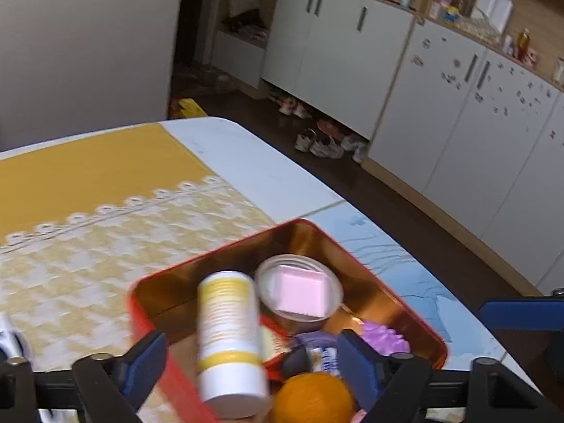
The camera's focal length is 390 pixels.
[request] Give a pixel on a yellow patterned cloth, and its distance along the optical axis in centimetres. Format: JSON
[reply] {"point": [0, 272], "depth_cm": 30}
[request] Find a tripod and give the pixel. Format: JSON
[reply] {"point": null}
[request] Do you have the orange ball in sight? Format: JSON
[reply] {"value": true}
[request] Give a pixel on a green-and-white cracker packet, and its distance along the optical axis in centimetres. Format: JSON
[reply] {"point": null, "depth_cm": null}
